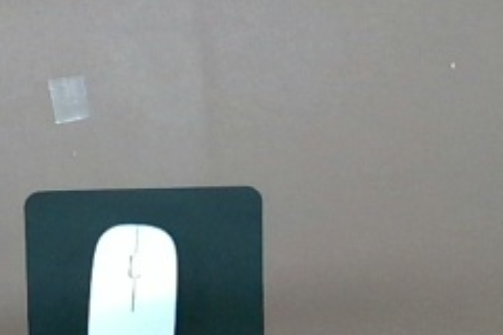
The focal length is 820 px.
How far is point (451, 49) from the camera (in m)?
0.558
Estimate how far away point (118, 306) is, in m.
0.541
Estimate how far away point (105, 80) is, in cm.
55.4
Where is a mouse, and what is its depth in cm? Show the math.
Pixel: (133, 281)
Opposite edges: (88, 305), (174, 308)
Size in the image = √((174 − 88)² + (308 − 305)²) = 86 px
Real size ≈ 5.7 cm
Depth = focal length × real size ÷ size in the image = 820 × 5.7 ÷ 86 = 54.3 cm
